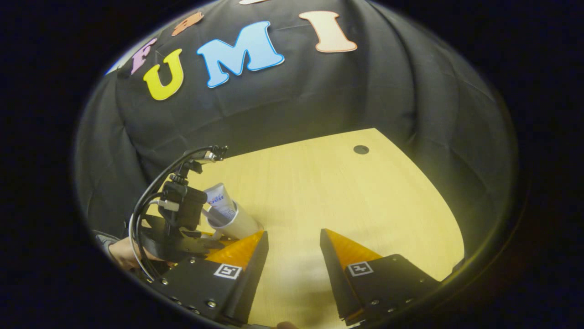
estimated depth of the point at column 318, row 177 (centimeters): 43
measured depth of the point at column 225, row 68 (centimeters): 44
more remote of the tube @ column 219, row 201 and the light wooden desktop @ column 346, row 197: light wooden desktop
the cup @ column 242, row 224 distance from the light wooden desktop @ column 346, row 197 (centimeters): 25
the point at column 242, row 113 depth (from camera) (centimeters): 59
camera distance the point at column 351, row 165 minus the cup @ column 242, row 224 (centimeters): 19
